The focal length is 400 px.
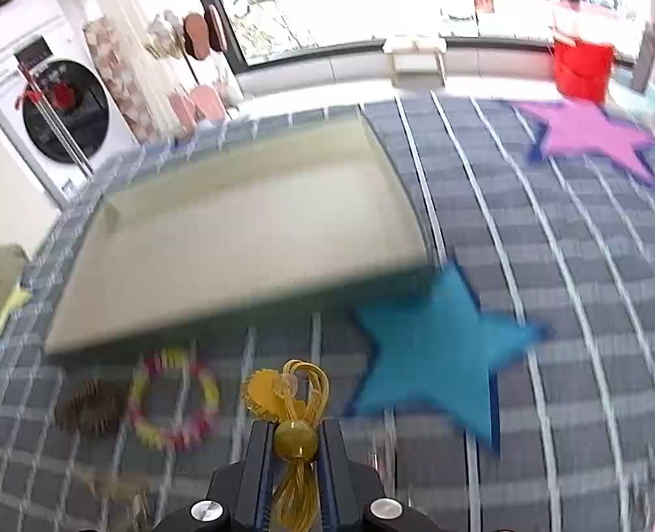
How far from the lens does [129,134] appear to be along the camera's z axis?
174.8 centimetres

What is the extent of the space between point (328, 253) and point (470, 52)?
1892mm

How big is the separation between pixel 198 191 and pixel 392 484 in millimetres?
326

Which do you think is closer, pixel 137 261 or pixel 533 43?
pixel 137 261

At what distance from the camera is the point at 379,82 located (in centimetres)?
182.7

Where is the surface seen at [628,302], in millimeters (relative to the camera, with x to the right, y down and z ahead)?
(205, 14, 214)

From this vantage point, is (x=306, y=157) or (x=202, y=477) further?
(x=306, y=157)

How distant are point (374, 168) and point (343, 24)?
1832 mm

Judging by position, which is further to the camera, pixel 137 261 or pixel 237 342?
pixel 137 261

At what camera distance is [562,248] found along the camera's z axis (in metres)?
0.254

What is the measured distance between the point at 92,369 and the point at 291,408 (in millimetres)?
228

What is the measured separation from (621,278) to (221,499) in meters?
0.283

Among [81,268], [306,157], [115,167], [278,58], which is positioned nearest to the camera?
[81,268]

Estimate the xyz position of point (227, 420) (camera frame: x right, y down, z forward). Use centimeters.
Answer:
(-5.9, 9.0, 21.7)

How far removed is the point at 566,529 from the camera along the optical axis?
0.138m

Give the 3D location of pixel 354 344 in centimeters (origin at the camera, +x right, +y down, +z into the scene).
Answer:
(1.6, 4.7, 23.7)

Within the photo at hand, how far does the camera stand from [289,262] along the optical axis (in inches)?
11.46

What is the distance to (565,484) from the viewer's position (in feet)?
0.504

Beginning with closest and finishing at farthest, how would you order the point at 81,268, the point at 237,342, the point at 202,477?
the point at 202,477
the point at 237,342
the point at 81,268

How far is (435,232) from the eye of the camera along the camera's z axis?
28.8 centimetres

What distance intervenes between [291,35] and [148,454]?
211.4 centimetres

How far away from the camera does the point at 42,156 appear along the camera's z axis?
4.035ft

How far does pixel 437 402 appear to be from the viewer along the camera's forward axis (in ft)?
0.661
